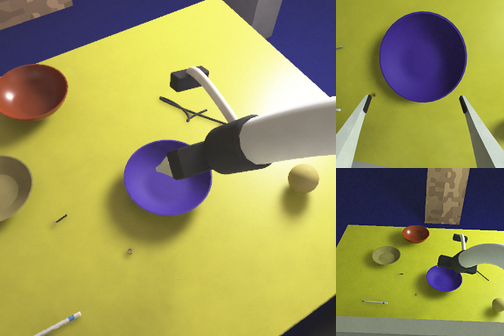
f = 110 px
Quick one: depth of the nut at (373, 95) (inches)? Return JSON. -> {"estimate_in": 11.0}
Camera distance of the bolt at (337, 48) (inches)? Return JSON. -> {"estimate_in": 10.2}
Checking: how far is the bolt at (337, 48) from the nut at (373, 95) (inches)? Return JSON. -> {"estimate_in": 5.6}
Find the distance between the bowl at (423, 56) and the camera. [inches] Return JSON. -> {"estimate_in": 9.1}
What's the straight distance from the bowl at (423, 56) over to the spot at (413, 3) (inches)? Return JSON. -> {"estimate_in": 4.1}
